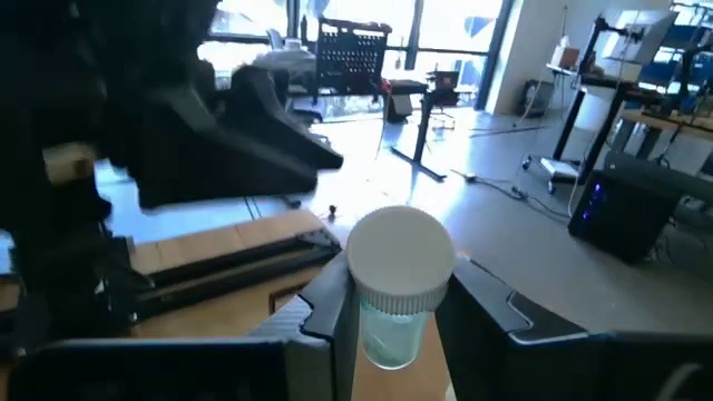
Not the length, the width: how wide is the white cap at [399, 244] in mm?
26 mm
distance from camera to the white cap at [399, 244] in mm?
93 mm
